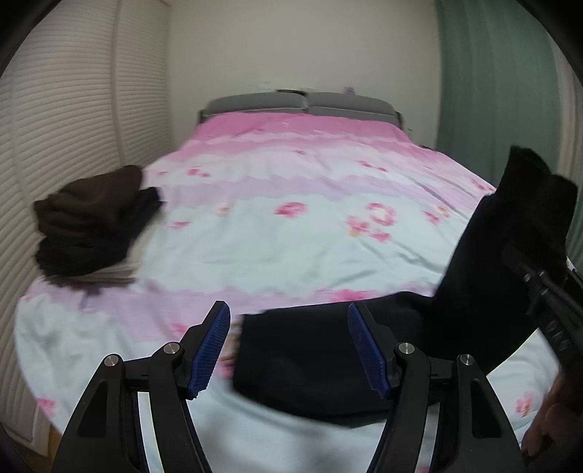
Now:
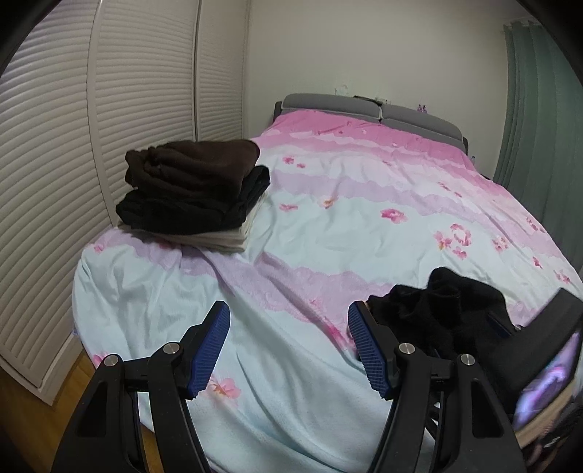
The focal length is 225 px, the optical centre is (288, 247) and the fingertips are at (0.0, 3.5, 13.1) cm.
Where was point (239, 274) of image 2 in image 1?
[126, 306]
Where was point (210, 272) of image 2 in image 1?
[104, 308]
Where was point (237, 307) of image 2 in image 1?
[120, 340]
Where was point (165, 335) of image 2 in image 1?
[73, 374]
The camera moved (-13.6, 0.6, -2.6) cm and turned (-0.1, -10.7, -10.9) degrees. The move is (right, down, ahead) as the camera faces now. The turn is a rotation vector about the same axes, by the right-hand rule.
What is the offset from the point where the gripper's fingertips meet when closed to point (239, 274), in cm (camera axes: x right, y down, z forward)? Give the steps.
Match in image 1: (126, 306)
Lens distortion: too large to triangulate
Depth ≈ 35.2 cm
Right of the camera ≈ -7.9 cm
Down from the camera ≈ 4.3 cm
From the fingertips = (right, down, depth) - fingertips = (-7.9, 4.3, 35.2) - (0.0, 3.5, 13.1) = (-7.9, 0.8, 22.1) cm
Between the fingers? no
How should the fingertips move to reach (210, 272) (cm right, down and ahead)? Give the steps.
Match in image 1: (104, 308)
Lens distortion: too large to triangulate
Depth ≈ 34.4 cm
Right of the camera ≈ -12.6 cm
Down from the camera ≈ 4.0 cm
From the fingertips = (right, down, depth) - fingertips = (-12.6, 4.0, 34.4) - (0.0, 3.5, 13.1) = (-12.6, 0.5, 21.3) cm
Between the fingers? no
